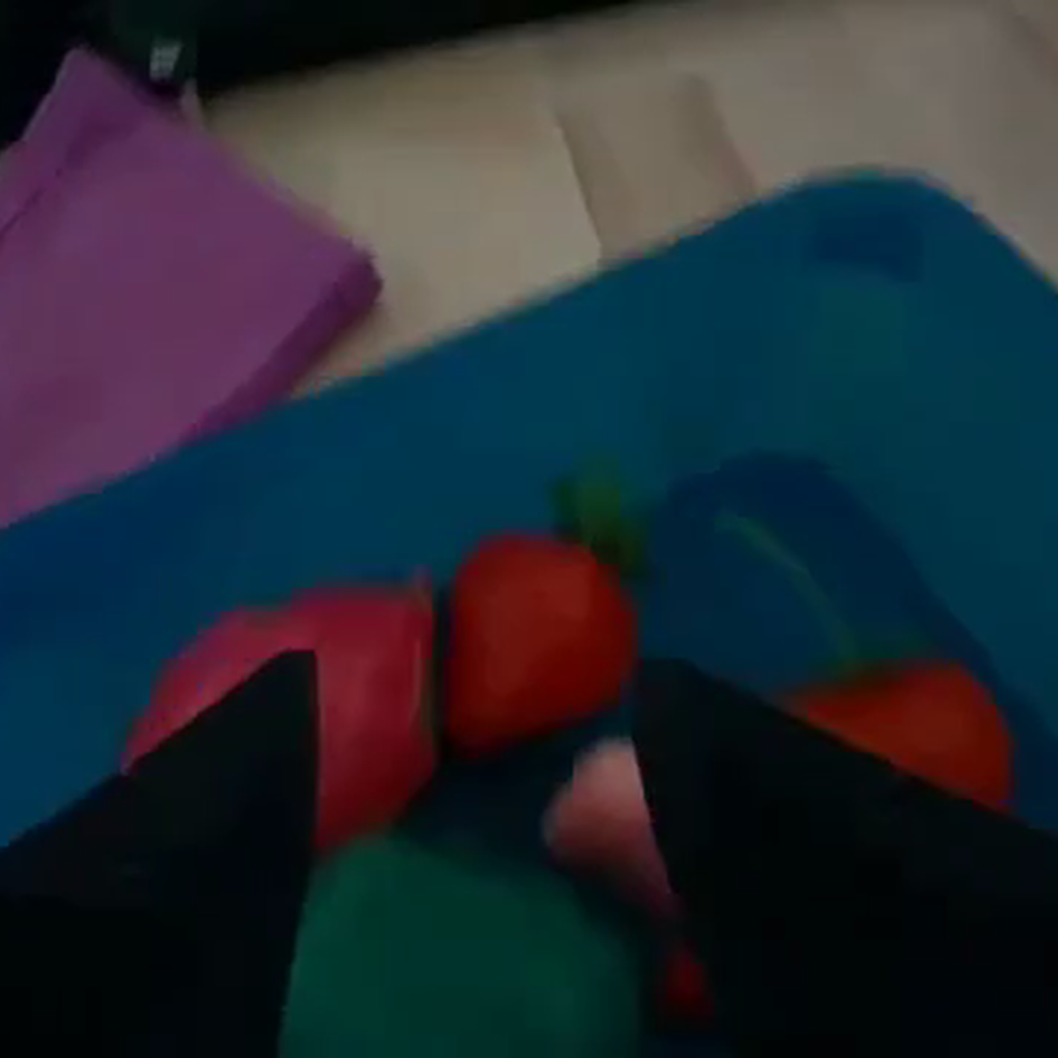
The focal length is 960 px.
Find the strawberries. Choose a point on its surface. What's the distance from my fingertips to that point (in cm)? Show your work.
Where the fingertips would meet: at (479, 705), depth ≈ 11.0 cm
Strawberries: at (539, 633), depth ≈ 15.9 cm
Forward = object depth − fingertip depth = 15.9 − 11.0 = 4.9 cm
Right of the fingertips ≈ 1.5 cm
Down from the fingertips ≈ -0.3 cm
Straight-line distance = √(forward² + right² + down²) = √(4.9² + 1.5² + (-0.3)²) = 5.1 cm
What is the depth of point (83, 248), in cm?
26.4
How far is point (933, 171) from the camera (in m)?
0.247
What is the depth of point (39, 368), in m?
0.248
